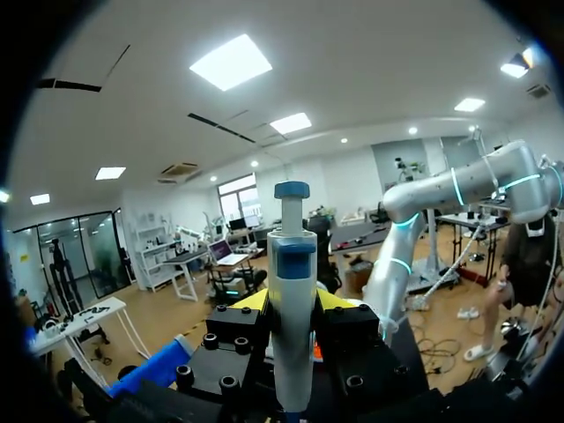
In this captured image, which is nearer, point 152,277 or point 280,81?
point 280,81

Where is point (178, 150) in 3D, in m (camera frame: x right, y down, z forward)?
(-1.935, -1.204, 2.619)

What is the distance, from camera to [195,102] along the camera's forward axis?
1.60 meters

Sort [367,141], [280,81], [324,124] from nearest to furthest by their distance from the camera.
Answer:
[280,81] < [324,124] < [367,141]

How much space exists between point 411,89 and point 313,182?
3.74 m

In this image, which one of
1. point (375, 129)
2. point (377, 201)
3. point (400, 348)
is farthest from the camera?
point (377, 201)

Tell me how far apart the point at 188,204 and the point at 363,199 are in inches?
204.25

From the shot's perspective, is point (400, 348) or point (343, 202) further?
point (343, 202)

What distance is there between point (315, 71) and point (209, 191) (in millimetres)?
5622

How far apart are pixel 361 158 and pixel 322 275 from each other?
4368 mm

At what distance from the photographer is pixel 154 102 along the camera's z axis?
126.3 cm

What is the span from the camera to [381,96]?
2.18 meters

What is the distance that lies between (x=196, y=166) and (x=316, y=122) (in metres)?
2.83

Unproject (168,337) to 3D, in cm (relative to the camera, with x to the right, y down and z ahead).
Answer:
(-152.3, 145.8, 160.4)

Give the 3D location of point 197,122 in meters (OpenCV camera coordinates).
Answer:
(-1.268, -1.323, 2.056)

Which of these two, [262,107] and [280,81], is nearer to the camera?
[280,81]

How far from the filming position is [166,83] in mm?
1093

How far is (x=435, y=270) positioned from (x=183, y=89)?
3.58 m

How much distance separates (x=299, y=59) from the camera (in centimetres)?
133.3

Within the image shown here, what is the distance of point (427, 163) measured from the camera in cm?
433.5

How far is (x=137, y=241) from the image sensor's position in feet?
10.69

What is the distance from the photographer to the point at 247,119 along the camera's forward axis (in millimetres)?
2435

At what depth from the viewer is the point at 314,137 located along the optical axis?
3.63m
